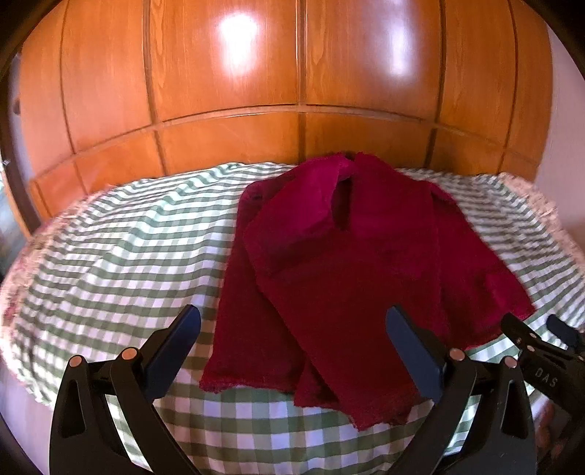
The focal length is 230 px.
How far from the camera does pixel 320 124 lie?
52.8 centimetres

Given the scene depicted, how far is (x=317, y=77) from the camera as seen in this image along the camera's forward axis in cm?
44.1

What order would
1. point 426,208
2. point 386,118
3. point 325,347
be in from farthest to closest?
point 386,118
point 426,208
point 325,347

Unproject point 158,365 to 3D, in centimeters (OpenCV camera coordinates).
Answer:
(-4.8, 4.3, 6.4)

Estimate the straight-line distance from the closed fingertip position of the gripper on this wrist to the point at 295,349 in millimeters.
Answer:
67

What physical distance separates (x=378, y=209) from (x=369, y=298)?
0.538 ft

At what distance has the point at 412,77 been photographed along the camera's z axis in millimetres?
419

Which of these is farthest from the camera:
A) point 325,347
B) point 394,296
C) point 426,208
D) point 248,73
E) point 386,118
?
point 386,118

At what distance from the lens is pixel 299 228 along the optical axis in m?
0.27

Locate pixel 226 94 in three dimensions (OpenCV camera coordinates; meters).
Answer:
(-0.164, -0.384, 0.460)

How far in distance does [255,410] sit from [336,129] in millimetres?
609

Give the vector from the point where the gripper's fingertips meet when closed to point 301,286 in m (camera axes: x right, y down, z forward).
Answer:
(0.009, 0.001, 0.076)

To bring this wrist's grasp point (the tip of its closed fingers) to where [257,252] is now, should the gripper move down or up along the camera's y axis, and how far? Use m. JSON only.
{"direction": "up", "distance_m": 0.029}

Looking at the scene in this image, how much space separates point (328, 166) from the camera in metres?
0.32

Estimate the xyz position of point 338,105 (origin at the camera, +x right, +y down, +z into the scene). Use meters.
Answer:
(0.118, -0.365, 0.494)

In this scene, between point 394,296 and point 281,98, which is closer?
point 394,296

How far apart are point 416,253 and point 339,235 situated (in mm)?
97

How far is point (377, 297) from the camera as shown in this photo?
0.19 metres

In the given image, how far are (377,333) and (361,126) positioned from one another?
0.55m

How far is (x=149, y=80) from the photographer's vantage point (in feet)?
1.28

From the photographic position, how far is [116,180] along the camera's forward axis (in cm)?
57.6

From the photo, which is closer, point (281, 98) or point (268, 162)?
point (281, 98)

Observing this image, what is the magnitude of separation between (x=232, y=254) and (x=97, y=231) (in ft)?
1.09

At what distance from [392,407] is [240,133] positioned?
0.62m

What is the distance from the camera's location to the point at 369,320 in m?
0.17

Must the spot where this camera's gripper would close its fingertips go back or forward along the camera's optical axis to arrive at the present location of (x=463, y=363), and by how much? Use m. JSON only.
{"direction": "back", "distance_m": 0.076}

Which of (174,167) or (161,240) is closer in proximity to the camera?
(161,240)
